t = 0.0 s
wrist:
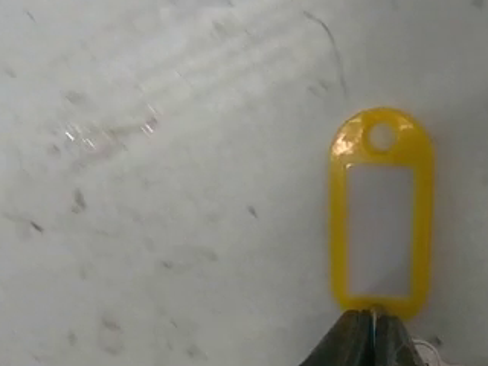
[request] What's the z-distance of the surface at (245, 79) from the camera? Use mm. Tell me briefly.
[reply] I'd say 144 millimeters.
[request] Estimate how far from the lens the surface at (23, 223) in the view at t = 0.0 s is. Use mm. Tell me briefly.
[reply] 162 millimeters.
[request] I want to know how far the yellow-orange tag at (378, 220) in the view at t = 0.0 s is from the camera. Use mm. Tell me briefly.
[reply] Estimated at 142 millimeters.
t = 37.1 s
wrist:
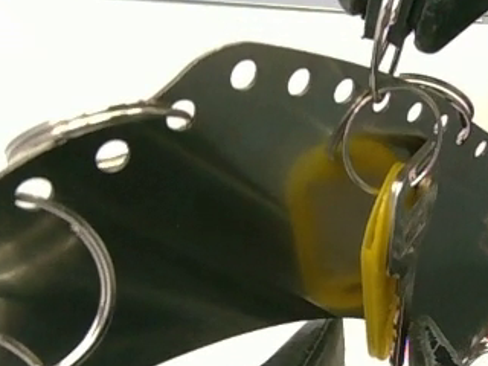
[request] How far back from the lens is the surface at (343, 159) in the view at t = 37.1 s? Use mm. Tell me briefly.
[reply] Roughly 134 millimeters.
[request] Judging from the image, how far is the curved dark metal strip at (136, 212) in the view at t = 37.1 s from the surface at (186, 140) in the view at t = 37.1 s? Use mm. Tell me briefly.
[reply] Close to 16 millimeters.
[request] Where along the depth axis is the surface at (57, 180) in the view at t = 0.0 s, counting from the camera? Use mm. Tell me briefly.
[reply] The surface at (57, 180) in the view at t = 0.0 s sits about 158 millimeters away.
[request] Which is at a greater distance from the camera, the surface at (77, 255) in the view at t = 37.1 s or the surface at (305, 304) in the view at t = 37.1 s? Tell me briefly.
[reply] Looks like the surface at (305, 304) in the view at t = 37.1 s.
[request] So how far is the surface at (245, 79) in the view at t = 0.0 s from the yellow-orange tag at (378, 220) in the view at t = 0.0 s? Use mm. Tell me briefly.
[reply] Around 41 millimeters.
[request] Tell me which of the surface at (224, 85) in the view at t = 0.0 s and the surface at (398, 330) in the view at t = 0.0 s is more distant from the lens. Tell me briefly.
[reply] The surface at (224, 85) in the view at t = 0.0 s, by depth.
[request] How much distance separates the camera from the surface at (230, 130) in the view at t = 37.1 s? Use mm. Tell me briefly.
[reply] Close to 133 millimeters.
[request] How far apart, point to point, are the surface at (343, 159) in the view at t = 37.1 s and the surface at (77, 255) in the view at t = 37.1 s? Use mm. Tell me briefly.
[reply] roughly 53 millimeters
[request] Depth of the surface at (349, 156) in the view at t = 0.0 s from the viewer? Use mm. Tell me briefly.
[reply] Roughly 141 millimeters from the viewpoint.
